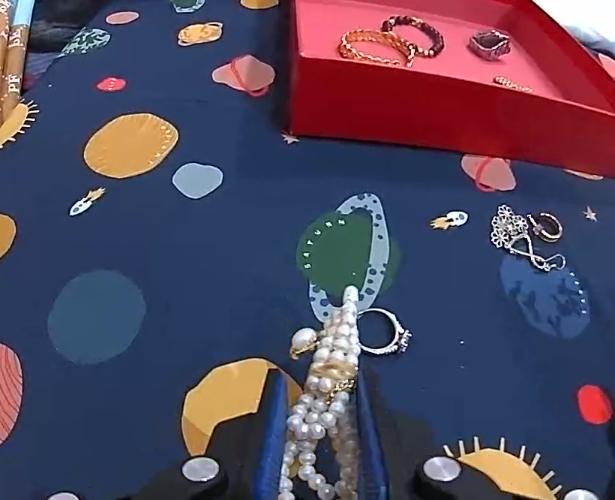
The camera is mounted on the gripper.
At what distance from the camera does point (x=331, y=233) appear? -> 8.2 inches
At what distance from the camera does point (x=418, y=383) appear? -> 6.6 inches
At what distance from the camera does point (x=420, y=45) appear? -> 14.0 inches
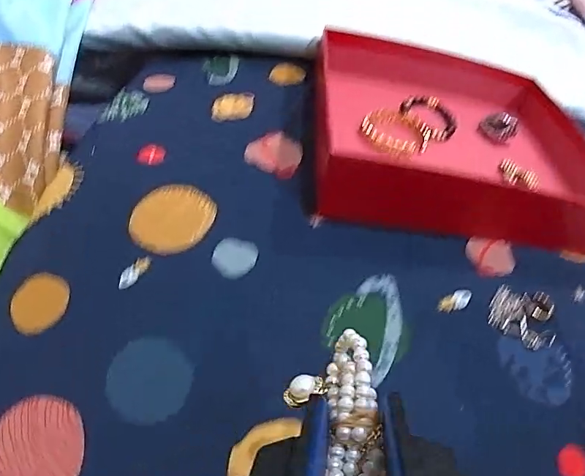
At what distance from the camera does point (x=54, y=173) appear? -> 13.0 inches
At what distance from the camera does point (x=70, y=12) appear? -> 15.8 inches
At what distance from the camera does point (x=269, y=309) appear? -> 8.8 inches
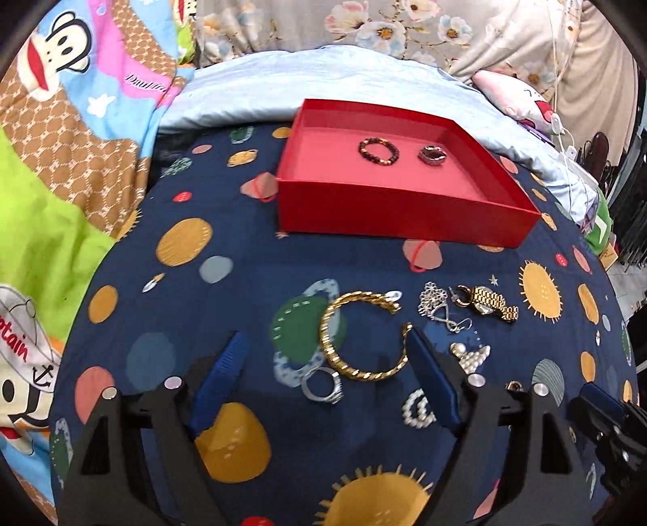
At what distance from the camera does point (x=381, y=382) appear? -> 5.2 inches
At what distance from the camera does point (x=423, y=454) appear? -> 4.0 inches
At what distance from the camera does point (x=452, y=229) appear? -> 7.5 inches
